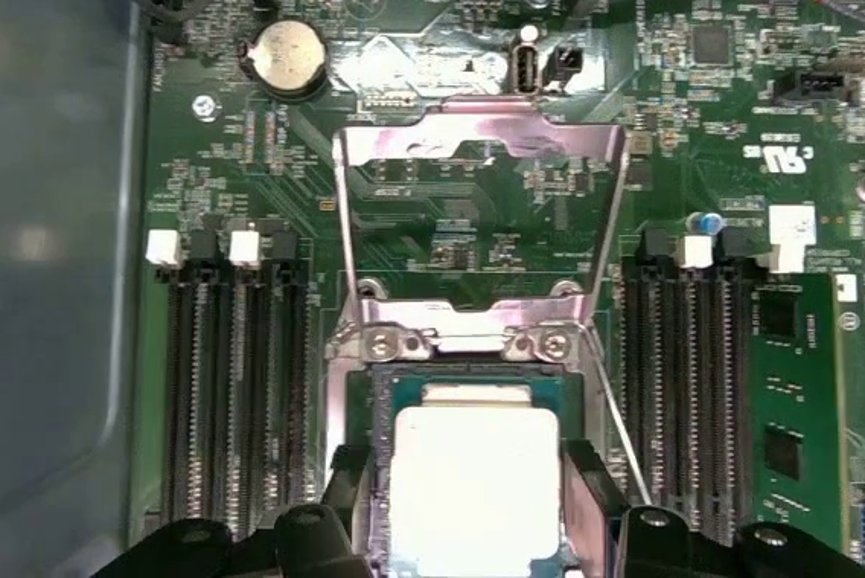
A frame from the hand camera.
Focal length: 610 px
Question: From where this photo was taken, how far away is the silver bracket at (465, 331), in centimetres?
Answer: That's 16.4 cm.

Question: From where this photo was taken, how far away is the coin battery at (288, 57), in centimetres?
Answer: That's 16.7 cm.

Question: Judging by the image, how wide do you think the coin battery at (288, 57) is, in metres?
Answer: That'd be about 0.021 m.

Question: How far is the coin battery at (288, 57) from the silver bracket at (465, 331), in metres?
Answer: Looks like 0.089 m.

